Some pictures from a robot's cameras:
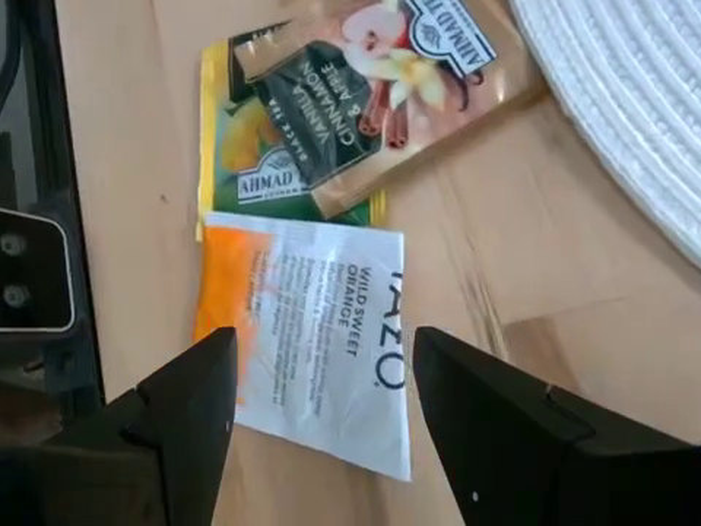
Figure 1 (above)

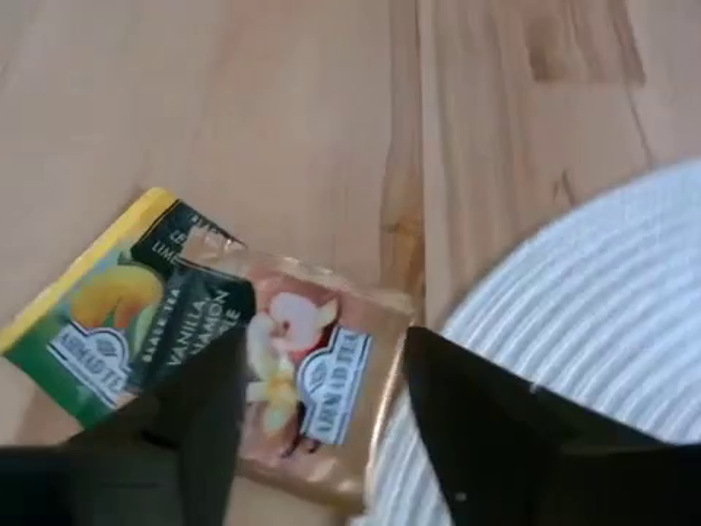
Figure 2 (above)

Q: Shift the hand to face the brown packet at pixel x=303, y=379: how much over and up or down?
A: To face the brown packet at pixel x=303, y=379 head-on, the hand should translate 0.7 centimetres to the left and 2.7 centimetres down.
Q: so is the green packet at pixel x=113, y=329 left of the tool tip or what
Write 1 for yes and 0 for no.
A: 1
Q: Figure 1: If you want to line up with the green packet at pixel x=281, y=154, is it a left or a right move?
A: To center on the green packet at pixel x=281, y=154, the arm must translate left.
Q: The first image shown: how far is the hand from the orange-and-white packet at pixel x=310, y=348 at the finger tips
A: Distance from the claw tips to the orange-and-white packet at pixel x=310, y=348 is estimated at 3.6 centimetres.
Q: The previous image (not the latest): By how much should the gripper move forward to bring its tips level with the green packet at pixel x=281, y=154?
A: The fingertips would draw level with the green packet at pixel x=281, y=154 after a forward move of 5.8 centimetres.
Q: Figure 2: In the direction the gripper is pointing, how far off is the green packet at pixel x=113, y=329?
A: The approach depth from the fingertips to the green packet at pixel x=113, y=329 is about 3.8 centimetres.
